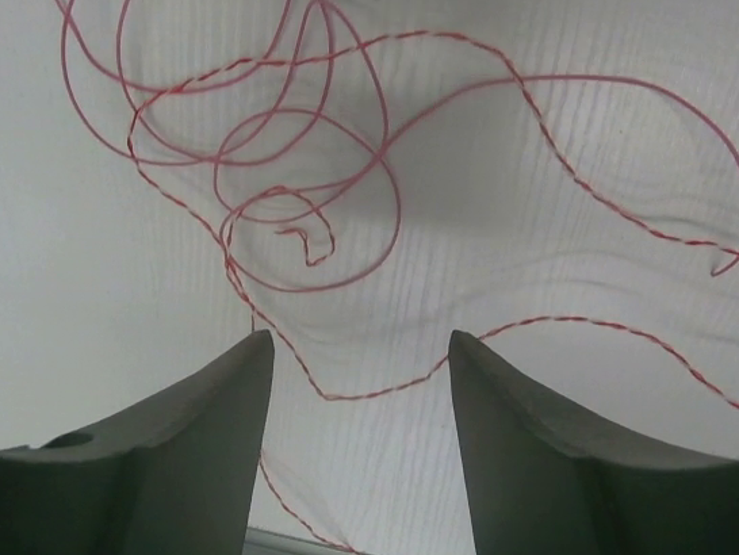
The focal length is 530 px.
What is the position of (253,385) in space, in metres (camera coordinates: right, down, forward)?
(-0.028, 0.026, 0.129)

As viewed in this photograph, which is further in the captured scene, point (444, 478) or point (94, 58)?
point (444, 478)

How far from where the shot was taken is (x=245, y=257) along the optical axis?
218mm

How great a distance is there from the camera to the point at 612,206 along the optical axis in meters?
0.188

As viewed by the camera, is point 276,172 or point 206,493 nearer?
point 206,493

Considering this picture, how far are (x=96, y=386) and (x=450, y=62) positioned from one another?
0.720 ft

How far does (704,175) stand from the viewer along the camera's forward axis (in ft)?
0.590

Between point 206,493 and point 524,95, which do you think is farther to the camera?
point 524,95

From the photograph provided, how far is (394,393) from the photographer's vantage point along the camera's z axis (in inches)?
9.14

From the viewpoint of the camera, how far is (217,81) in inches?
7.56

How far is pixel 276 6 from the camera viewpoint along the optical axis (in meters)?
0.180

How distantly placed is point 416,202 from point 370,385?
8.5 cm

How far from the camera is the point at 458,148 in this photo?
189 millimetres

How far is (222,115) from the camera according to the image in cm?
19.6

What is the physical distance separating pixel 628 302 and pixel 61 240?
0.235m

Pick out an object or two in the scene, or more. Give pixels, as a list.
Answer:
- cables (359, 397)

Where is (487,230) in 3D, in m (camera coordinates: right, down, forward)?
(0.044, -0.017, 0.198)

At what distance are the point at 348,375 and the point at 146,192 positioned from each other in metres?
0.114
